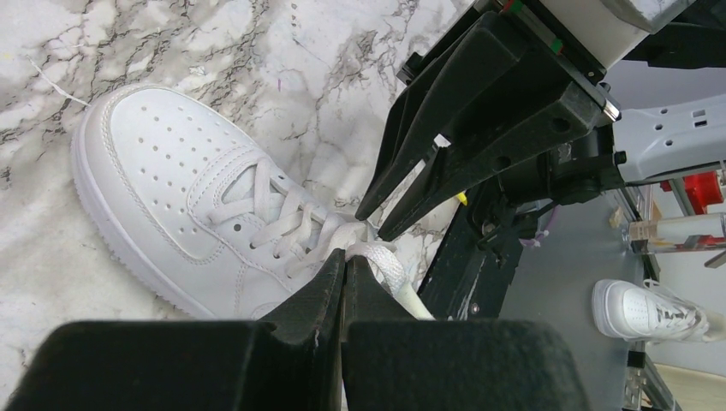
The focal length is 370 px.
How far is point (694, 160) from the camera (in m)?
0.342
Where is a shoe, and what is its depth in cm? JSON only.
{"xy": [223, 235], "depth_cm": 20.0}
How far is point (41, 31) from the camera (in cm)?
21.6
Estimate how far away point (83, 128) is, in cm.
19.6
